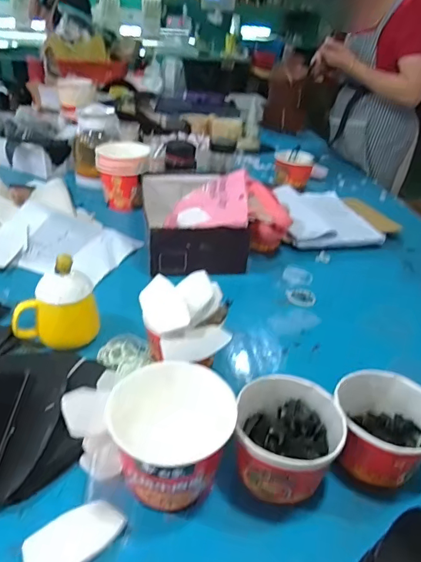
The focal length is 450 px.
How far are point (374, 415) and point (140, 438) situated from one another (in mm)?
307

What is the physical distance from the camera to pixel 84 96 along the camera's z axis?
1464 mm

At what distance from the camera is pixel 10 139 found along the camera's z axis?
4.117 feet

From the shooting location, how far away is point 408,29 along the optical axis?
1.28m

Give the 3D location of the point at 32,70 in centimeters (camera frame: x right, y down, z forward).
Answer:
(-68.4, -80.5, 171.6)

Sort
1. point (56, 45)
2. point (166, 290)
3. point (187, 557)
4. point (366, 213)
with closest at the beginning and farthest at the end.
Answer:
point (187, 557) → point (166, 290) → point (366, 213) → point (56, 45)

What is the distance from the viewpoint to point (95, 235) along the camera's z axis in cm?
93.7

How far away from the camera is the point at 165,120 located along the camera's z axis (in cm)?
155.3

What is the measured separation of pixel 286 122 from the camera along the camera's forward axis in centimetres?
183.3

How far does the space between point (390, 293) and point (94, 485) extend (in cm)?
64.2

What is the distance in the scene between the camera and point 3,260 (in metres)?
0.86

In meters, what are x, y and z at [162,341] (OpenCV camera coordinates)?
(-0.063, 0.080, 0.586)

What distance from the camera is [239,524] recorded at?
0.47 metres

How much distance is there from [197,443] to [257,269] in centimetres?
51.7

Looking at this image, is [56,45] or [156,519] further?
[56,45]

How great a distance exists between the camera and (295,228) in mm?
986

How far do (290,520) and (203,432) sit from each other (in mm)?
142

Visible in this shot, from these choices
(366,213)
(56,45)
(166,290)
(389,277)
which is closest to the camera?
(166,290)

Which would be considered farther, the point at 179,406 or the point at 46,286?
the point at 46,286

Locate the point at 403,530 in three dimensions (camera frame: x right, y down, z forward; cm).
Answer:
(16.6, 21.5, 38.3)

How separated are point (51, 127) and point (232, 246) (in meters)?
0.79

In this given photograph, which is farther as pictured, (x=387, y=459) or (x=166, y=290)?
(x=166, y=290)

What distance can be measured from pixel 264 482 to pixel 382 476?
133mm
